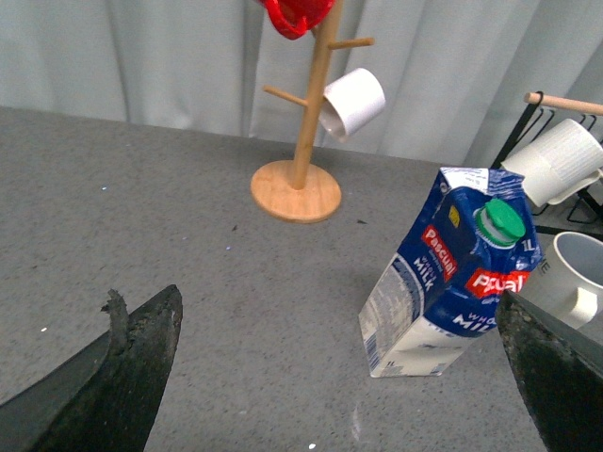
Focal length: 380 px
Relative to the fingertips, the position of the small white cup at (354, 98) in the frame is higher.
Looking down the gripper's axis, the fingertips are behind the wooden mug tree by 15.9 inches.
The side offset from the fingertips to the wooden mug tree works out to 0.7 inches left.
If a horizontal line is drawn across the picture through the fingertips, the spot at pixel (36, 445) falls below it.
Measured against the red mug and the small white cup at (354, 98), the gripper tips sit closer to the red mug.
